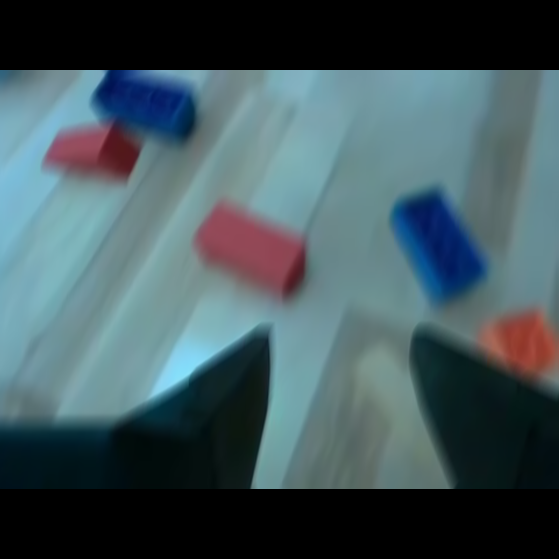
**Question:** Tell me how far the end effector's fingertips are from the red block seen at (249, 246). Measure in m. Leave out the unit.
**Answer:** 0.123

